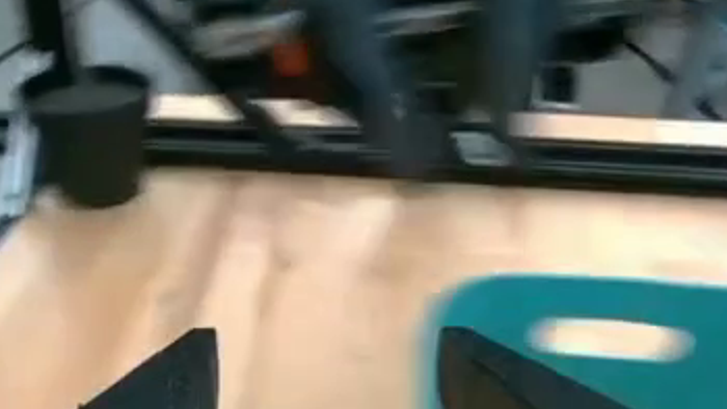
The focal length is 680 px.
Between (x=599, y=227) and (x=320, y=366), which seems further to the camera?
(x=599, y=227)

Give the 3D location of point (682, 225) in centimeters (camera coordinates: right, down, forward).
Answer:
(26.5, 1.9, 61.3)

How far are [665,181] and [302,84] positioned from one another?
0.50 m

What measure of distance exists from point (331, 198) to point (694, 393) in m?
0.34

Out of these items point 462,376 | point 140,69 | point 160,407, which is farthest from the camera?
point 140,69

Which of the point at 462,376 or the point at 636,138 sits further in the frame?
the point at 636,138

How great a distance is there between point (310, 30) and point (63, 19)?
15.82 inches

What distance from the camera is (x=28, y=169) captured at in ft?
1.85

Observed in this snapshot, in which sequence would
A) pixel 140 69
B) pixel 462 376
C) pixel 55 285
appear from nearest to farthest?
pixel 462 376
pixel 55 285
pixel 140 69

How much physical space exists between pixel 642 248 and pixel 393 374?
263 mm

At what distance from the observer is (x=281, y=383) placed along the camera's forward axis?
1.336 ft

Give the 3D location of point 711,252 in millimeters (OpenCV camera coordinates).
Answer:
(273, 39, 579)

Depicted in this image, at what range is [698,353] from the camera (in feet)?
1.08

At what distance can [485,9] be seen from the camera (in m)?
0.25

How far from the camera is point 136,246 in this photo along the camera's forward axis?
0.52 meters

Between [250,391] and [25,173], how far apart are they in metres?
0.32

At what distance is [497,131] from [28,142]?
47.1 centimetres

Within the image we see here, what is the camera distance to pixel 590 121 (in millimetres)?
785

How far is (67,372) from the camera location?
395 mm

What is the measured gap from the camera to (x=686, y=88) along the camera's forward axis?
2616 millimetres

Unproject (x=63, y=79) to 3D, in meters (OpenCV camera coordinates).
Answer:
(-0.269, -0.112, 0.574)

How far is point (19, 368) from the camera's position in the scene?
0.39 meters

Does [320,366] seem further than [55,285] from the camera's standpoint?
No
